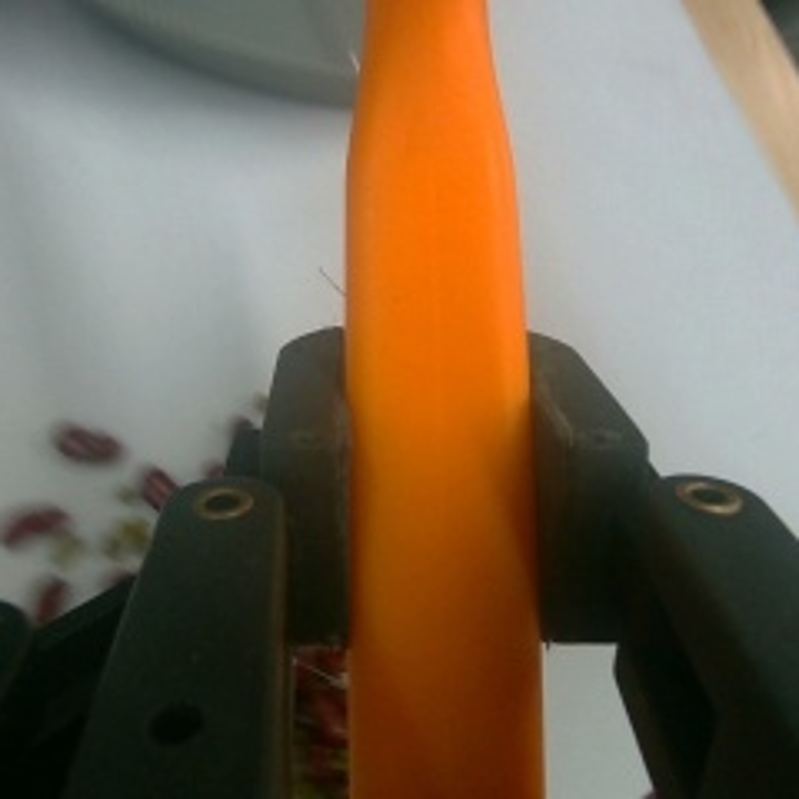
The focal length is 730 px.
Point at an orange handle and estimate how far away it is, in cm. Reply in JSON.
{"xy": [444, 637], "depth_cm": 7.1}
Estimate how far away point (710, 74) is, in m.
0.35
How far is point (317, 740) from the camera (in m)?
0.18
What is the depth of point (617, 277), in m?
0.28
